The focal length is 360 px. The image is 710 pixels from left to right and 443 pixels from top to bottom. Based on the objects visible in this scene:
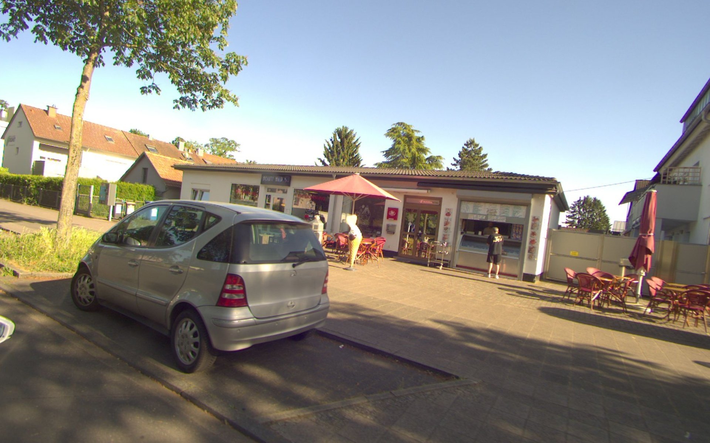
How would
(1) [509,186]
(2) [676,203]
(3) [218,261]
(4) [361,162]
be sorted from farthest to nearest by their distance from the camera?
(4) [361,162] > (2) [676,203] > (1) [509,186] > (3) [218,261]

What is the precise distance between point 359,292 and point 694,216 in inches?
573

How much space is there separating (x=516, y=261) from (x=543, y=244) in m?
1.30

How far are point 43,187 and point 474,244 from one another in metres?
25.9

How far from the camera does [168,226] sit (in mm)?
4003

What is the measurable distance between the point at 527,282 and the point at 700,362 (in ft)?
23.8

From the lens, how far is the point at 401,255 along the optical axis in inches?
599

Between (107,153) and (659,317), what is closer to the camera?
(659,317)

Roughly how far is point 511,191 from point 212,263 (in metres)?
11.6

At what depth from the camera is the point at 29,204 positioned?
2324cm

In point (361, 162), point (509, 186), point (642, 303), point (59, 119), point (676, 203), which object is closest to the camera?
point (642, 303)

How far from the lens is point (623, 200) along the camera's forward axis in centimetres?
2535

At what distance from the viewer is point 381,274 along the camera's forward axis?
34.9 feet

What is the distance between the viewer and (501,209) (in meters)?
13.2

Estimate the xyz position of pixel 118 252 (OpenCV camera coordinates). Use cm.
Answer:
(-279, 24, 426)

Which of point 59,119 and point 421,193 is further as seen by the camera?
point 59,119

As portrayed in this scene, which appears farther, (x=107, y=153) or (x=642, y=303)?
(x=107, y=153)

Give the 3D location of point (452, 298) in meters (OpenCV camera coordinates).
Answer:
(2.14, 1.45, 8.13)

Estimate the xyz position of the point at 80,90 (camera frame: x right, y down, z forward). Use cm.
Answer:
(-580, -284, 765)

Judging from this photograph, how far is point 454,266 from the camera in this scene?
13967 mm

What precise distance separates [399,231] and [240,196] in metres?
11.8

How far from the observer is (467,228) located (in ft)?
56.8

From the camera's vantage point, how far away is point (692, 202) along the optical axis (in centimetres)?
1412
